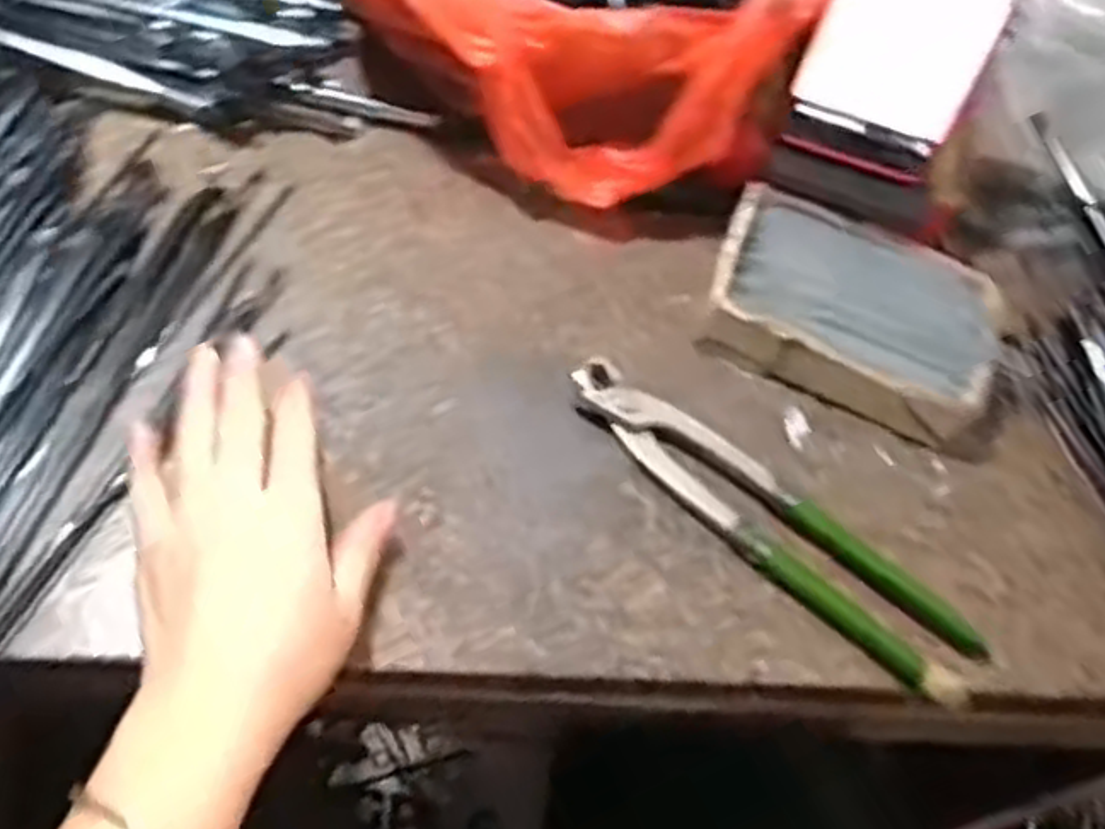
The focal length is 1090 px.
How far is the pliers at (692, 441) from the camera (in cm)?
47.7
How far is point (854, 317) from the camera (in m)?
0.51
